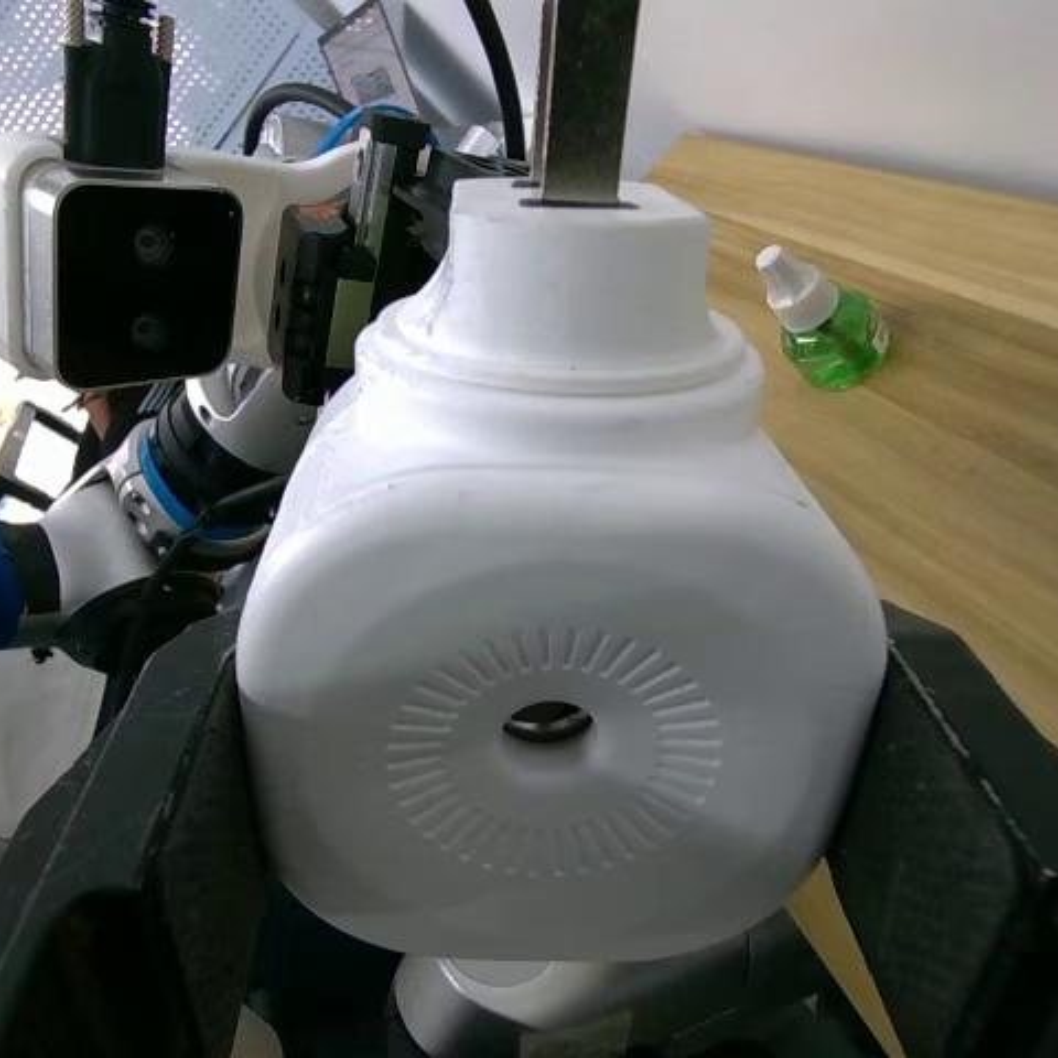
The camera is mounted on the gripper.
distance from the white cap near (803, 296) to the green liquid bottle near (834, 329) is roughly 23 mm
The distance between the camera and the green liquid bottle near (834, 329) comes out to 393 mm.
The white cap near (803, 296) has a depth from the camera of 384 mm.
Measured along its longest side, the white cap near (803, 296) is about 43 mm.
